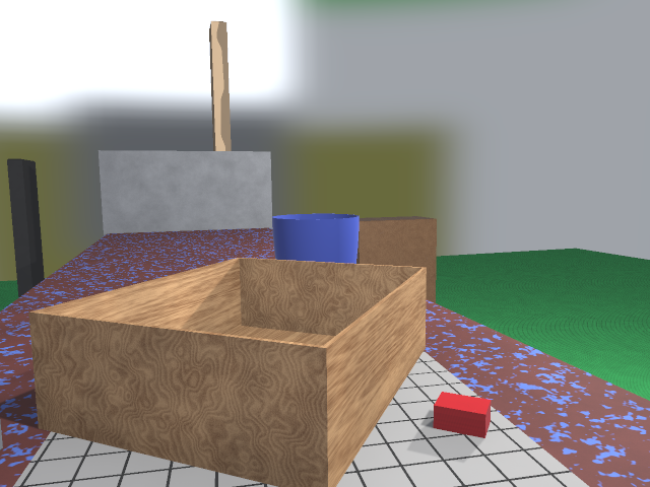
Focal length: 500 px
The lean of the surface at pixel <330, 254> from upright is 5°.
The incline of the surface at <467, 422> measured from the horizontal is 90°.
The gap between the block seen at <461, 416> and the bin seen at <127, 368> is 3.6 centimeters.
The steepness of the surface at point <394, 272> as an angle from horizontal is 90°.
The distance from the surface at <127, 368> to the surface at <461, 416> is 20.9 centimeters.
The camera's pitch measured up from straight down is 83°.
